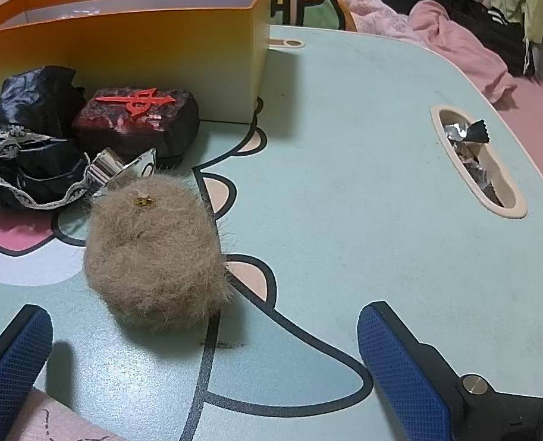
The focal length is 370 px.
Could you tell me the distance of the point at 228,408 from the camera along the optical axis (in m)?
0.10

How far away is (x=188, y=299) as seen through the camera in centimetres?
9.9

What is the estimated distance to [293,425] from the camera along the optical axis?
9.7cm

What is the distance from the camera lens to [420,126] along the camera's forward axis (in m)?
0.21

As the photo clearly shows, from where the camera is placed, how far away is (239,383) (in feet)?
0.34

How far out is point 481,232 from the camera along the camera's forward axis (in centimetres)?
15.4

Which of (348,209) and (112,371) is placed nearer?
(112,371)

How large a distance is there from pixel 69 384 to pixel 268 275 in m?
0.08

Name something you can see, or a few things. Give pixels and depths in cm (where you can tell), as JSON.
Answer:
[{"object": "tan fluffy ball", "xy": [154, 257], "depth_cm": 10.2}, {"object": "red emblem", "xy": [135, 101], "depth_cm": 16.1}, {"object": "orange box", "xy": [109, 49], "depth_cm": 16.1}, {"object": "shiny metal cup", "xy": [115, 167]}, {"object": "crumpled black lace-trimmed cloth", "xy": [32, 150]}]

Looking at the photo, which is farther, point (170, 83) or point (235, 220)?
point (170, 83)

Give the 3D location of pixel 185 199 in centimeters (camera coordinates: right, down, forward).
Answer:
(-2.7, -0.7, 11.5)

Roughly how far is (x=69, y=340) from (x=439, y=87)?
292mm

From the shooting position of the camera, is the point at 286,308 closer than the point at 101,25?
Yes

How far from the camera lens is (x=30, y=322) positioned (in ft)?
0.27

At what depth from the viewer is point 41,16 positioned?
9.95 inches

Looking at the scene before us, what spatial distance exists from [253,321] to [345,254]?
0.152 feet

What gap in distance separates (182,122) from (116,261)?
0.09 m

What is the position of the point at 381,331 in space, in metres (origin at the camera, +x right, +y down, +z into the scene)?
(0.032, 0.031, 0.096)
